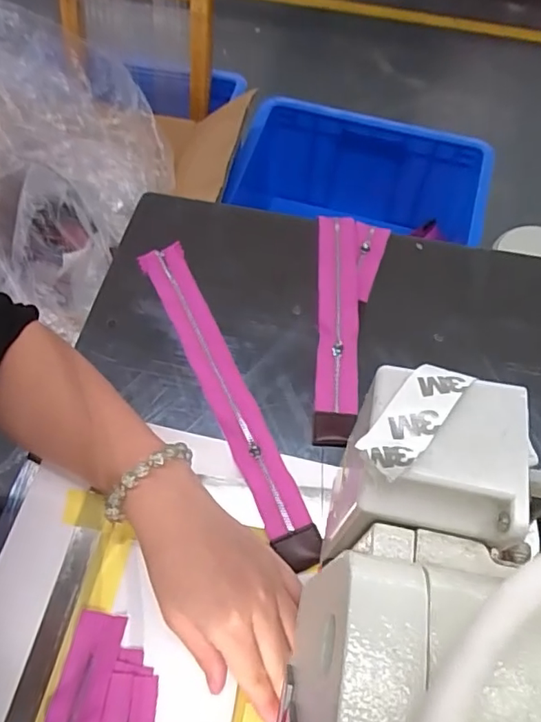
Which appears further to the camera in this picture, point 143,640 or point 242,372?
point 242,372

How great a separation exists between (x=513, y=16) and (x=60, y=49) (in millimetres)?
1905

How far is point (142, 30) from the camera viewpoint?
855 mm

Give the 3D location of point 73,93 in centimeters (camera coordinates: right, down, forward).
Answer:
(-29.0, -39.5, 80.7)

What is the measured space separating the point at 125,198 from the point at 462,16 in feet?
6.608

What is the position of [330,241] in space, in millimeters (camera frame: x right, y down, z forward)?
(55, -109, 498)

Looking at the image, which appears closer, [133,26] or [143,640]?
[143,640]

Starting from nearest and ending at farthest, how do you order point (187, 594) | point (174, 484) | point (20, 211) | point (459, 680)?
1. point (459, 680)
2. point (187, 594)
3. point (174, 484)
4. point (20, 211)

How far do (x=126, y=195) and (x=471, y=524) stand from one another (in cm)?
67.3

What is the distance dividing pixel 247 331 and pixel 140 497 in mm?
177

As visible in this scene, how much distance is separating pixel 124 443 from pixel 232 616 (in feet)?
0.427

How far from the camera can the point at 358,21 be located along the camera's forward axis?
2026mm

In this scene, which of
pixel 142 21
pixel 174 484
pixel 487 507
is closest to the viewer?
pixel 487 507

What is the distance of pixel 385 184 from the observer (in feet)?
2.997

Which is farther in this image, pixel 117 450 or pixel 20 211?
pixel 20 211

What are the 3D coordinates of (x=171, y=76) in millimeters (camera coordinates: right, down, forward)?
(-160, -462, 887)

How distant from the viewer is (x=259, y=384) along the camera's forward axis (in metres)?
0.438

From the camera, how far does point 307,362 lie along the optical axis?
0.444 meters

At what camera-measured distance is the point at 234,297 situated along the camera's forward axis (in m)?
0.477

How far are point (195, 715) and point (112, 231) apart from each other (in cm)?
55.1

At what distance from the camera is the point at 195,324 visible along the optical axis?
1.515ft

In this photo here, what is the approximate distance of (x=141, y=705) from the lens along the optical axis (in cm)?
33.2

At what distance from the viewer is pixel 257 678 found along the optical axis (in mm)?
305
